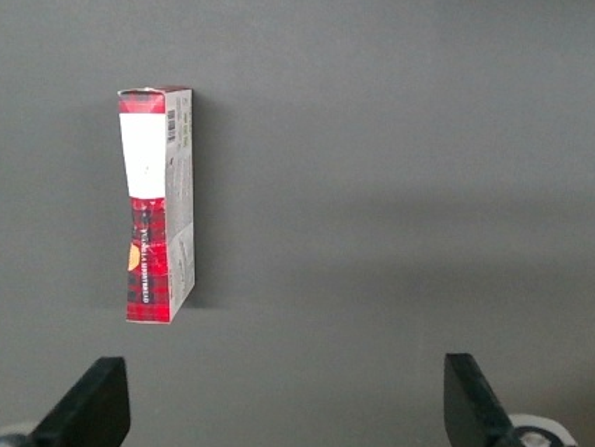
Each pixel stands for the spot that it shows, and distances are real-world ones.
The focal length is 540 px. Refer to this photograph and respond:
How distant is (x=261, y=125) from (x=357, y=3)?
0.478ft

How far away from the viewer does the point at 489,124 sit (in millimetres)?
514

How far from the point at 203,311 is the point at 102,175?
0.170 m

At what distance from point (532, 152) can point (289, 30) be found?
264mm

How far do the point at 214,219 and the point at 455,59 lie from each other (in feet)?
0.922

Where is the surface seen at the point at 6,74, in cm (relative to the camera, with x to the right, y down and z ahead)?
(-27.5, -14.1, 51.5)

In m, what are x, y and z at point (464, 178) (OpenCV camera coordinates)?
(0.165, -0.044, 0.529)

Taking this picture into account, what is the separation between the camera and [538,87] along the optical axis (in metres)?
0.503

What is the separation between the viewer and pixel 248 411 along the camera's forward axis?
60.0 centimetres

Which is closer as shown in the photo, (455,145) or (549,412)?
(455,145)

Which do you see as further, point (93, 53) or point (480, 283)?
point (480, 283)

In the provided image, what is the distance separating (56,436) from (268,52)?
44.3 centimetres

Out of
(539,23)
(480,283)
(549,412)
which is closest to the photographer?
(539,23)

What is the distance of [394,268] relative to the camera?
555 mm

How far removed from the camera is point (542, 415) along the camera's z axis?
627 mm

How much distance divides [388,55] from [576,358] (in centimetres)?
37.5

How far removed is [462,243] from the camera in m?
0.545

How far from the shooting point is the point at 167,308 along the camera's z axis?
0.481 meters

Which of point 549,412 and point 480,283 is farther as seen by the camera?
point 549,412

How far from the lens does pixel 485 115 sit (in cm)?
51.2

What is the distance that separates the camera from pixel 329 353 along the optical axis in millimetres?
580

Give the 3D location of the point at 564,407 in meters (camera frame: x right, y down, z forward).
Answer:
(0.297, 0.203, 0.601)

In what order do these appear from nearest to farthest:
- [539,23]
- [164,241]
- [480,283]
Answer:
[164,241]
[539,23]
[480,283]
